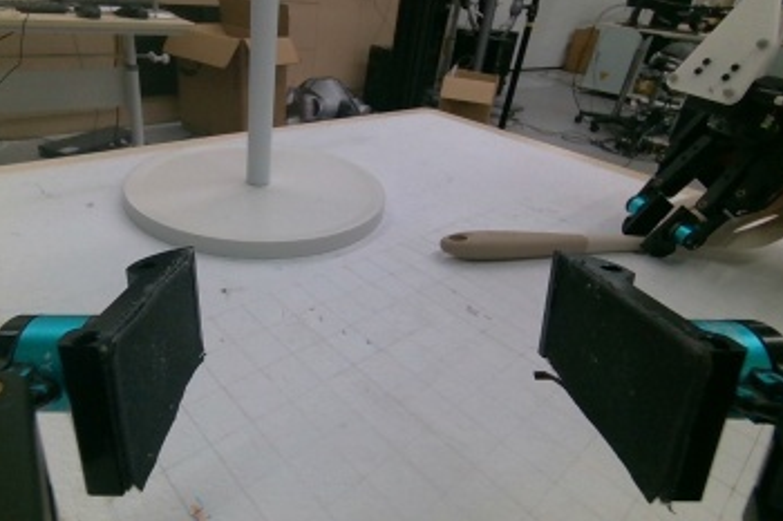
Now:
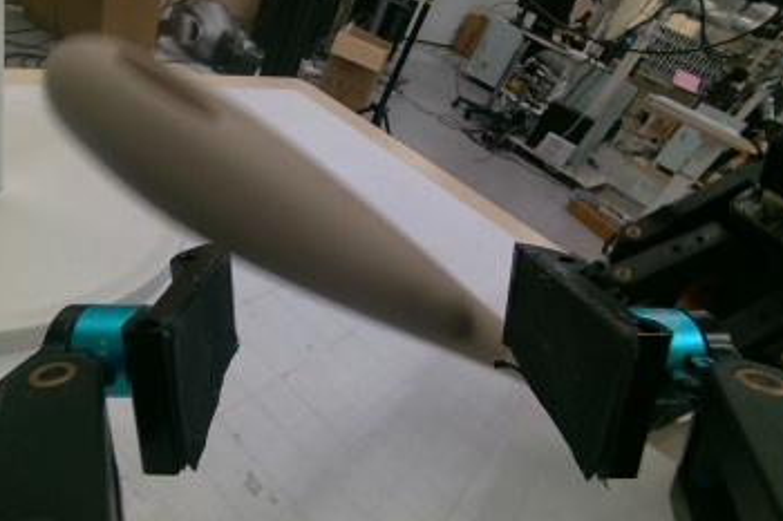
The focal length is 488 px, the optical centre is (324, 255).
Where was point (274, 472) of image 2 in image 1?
[482, 308]
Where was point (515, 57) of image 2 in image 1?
[637, 57]
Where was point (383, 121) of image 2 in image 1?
hidden
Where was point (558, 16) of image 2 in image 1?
[680, 0]
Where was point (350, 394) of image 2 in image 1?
[525, 274]
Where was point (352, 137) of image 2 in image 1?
[484, 136]
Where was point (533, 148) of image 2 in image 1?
hidden
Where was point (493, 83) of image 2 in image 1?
[617, 91]
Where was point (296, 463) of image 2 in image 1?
[496, 304]
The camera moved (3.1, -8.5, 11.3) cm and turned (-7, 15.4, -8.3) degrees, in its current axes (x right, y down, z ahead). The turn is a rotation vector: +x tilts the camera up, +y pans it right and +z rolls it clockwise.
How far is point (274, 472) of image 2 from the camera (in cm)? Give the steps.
In image 1: (482, 308)
Lens distortion: small
Corrected for the turn = (482, 308) rotated by (7, -15.4, 8.3) degrees = (341, 259)
Parallax in y = 259 - 472 = -213 px
Pixels from centre = 259 - 255 = 4 px
Depth = (focal length × move down - pixels from centre × move ahead) / parallax = (488 × (-8.5) - 4 × 11.3) / (-213) = (-4148 - 45.2) / (-213) = -4193.2 / (-213) = 19.7 cm
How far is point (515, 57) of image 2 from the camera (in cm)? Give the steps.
In image 1: (637, 57)
Lens distortion: small
Corrected for the turn = (637, 57) rotated by (7, -15.4, 8.3) degrees = (512, 51)
Parallax in y = 51 - 57 = -6 px, too small to triangulate
Depth by eye ≈ 346.1 cm
